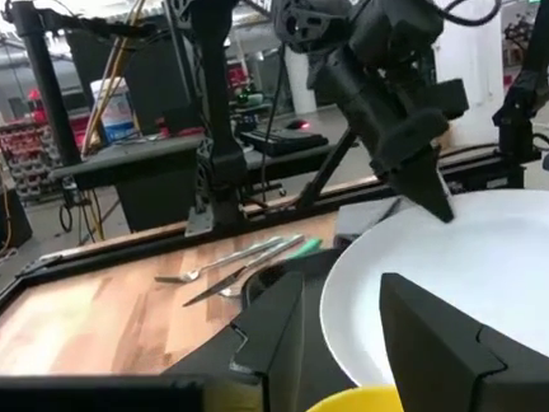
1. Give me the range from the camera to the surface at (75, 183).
108.9cm
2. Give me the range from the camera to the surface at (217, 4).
58.7cm
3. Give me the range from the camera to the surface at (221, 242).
74.0cm
